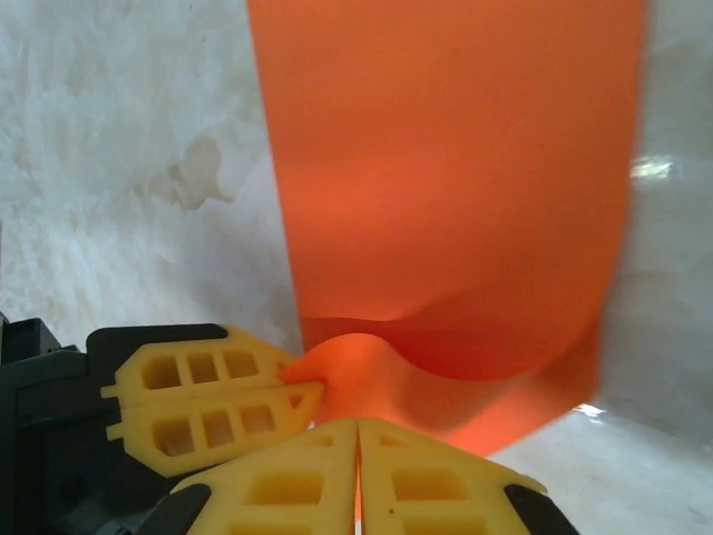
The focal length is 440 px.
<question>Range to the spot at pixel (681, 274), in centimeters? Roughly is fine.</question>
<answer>8 cm</answer>
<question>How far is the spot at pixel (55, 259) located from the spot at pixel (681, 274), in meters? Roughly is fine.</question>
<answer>0.35 m</answer>
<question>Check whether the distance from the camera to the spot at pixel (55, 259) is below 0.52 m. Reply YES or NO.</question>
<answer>YES</answer>
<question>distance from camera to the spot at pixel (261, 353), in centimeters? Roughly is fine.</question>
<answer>14 cm</answer>
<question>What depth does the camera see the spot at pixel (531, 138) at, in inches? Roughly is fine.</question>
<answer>4 in</answer>
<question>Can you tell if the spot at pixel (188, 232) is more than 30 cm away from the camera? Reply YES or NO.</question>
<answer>NO</answer>
